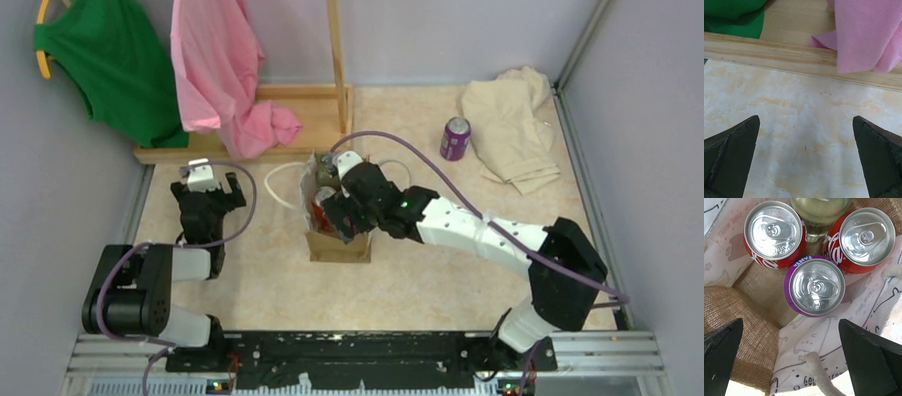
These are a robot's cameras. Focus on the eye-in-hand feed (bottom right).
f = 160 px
> How far left or right of the fingertips is the bag at pixel [713, 309] in cm? Positive means right.
-8.0
> Measured only along the gripper's pointing direction, how far away from the fingertips is the bottle at pixel [818, 210] in cm?
8.0
> how much distance between gripper fingers and the purple can at pixel [816, 285]
Use cm.
4.0
> If you want to line up with the bottle at pixel [818, 210], is it a left or a right move?
right
> How far must I push the gripper forward so the fingertips line up with the bag at pixel [713, 309] in cm?
1.6
